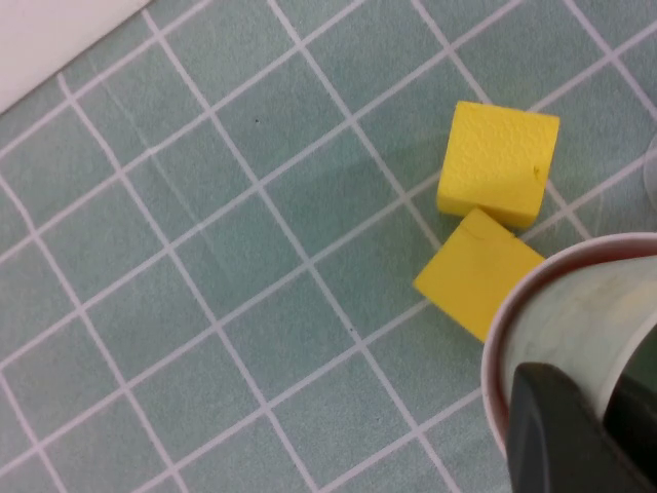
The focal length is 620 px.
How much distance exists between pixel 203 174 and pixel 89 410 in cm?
12.1

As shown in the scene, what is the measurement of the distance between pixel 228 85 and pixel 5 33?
0.106 m

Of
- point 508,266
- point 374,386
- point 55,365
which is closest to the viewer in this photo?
point 508,266

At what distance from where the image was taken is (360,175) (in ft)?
0.925

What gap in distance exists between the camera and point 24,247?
0.306m

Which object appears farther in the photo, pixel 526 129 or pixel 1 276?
pixel 1 276

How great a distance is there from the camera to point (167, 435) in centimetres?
28.2

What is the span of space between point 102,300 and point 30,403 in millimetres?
58

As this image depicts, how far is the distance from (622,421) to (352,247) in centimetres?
19.0

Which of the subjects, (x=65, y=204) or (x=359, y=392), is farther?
(x=65, y=204)

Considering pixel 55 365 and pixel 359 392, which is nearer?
pixel 359 392

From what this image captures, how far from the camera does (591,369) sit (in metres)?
0.104

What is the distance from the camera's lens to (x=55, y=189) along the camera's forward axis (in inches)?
12.09

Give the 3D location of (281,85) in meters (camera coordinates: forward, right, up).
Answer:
(0.294, -0.023, 0.079)

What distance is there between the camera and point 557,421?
9.1cm

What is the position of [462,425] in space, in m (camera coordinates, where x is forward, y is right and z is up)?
(0.261, 0.055, -0.072)

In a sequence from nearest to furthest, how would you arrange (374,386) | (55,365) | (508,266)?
(508,266)
(374,386)
(55,365)

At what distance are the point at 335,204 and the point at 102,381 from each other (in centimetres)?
13.5

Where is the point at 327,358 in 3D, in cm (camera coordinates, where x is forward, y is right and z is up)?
(27.4, -0.1, -4.6)

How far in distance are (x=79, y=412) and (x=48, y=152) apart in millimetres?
127

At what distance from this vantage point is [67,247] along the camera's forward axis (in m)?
0.302

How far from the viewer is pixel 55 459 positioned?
289 mm

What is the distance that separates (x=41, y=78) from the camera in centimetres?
31.4
